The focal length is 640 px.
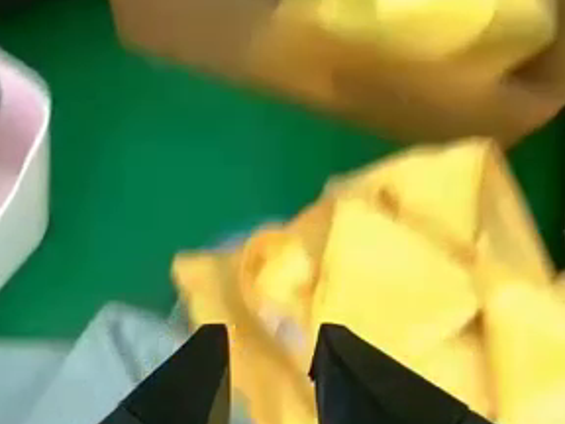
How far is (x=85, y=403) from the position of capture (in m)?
0.245

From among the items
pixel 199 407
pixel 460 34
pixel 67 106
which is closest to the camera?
pixel 199 407

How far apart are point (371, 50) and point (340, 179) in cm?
7.1

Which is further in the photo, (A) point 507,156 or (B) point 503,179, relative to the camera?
(A) point 507,156

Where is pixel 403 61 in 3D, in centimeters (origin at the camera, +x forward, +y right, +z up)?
(32.8, 5.8, 7.3)

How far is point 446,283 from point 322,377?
0.655 ft

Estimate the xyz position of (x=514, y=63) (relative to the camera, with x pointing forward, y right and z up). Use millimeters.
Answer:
(377, 127, 82)

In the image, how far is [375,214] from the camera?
0.306 meters

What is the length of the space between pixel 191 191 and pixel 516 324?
16.7 cm

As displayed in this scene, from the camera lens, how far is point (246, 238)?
0.323 m

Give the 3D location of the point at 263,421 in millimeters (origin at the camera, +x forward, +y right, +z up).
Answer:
(244, -8, -81)

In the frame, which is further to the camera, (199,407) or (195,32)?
(195,32)

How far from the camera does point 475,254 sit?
30.6 centimetres

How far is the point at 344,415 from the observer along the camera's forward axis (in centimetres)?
8.6

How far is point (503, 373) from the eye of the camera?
0.243 metres

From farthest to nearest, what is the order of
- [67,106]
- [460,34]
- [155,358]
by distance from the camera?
[67,106]
[460,34]
[155,358]

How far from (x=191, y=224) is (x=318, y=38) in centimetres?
11.4

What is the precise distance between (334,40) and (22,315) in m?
0.203

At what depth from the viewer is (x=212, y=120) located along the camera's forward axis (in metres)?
0.361

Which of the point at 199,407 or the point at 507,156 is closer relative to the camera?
the point at 199,407

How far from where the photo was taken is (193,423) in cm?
6.8

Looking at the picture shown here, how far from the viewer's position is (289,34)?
1.088 ft

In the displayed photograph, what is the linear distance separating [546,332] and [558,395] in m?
0.025
